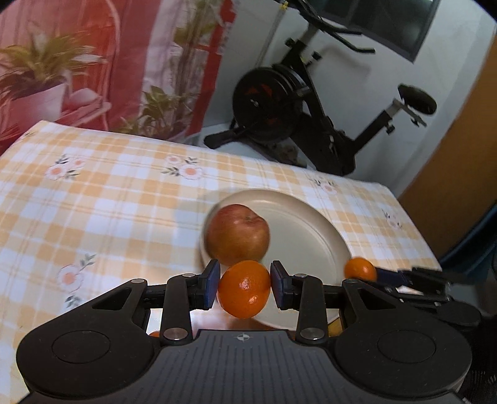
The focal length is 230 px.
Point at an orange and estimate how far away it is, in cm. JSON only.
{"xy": [244, 289], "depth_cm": 13.8}
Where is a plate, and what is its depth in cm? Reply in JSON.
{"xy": [311, 236], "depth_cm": 31.7}
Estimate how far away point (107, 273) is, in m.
0.20
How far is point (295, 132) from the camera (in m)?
1.26
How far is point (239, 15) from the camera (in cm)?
99.5
